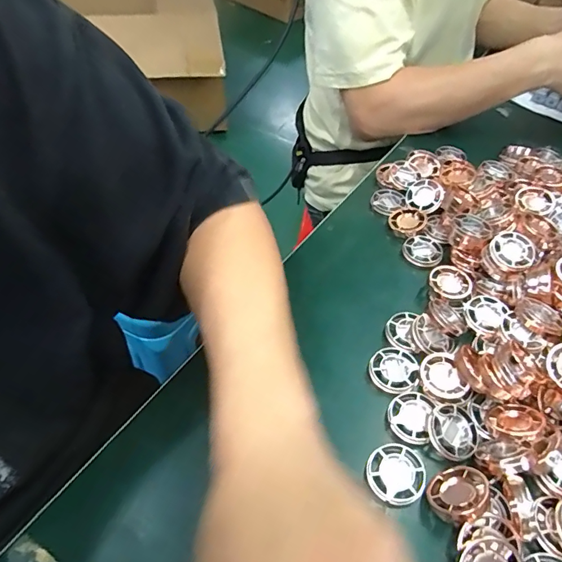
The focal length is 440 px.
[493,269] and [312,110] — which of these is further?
[312,110]

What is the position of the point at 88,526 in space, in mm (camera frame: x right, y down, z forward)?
(-121, 156, 281)

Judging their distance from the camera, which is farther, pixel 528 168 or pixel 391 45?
pixel 391 45

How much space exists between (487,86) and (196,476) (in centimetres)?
54.3

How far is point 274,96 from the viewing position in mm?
2561

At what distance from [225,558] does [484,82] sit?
57.9cm

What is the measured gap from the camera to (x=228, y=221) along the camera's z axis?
0.325m

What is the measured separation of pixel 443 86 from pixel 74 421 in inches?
20.79

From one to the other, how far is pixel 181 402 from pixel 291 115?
2451 mm

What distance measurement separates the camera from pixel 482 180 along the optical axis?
47.4cm

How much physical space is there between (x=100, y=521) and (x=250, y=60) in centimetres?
270.5

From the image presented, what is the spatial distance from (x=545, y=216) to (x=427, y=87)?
21.9cm

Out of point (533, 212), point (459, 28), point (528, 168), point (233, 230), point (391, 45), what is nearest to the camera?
point (233, 230)

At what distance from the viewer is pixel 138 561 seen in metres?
0.273

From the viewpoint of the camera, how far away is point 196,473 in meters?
0.312

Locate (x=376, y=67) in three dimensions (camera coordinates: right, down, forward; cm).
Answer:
(12.0, -26.3, 55.6)

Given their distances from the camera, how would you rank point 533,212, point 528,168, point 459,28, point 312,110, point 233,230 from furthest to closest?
1. point 312,110
2. point 459,28
3. point 528,168
4. point 533,212
5. point 233,230

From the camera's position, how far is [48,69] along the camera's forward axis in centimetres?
22.4

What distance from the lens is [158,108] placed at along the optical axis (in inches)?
11.79

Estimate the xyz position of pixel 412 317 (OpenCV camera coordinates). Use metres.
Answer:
(0.115, 0.032, 0.372)

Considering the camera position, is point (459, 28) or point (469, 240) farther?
point (459, 28)

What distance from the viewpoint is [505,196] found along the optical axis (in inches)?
18.40

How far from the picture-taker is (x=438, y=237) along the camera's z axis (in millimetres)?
446
